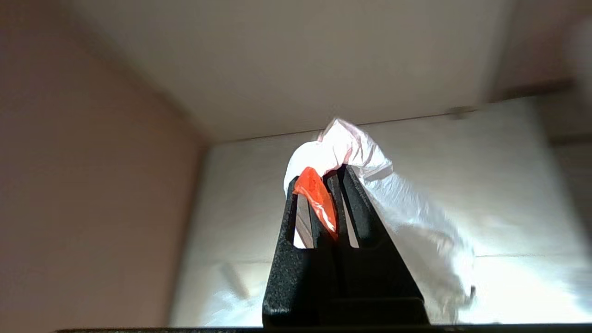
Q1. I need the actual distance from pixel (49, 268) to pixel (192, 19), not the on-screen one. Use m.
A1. 0.691 metres

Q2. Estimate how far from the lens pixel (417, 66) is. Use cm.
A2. 83.7 centimetres

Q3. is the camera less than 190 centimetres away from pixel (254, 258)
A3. Yes

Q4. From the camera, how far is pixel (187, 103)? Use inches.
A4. 41.9 inches

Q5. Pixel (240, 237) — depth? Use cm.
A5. 110.0 centimetres

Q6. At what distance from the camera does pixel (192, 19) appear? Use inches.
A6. 30.0 inches

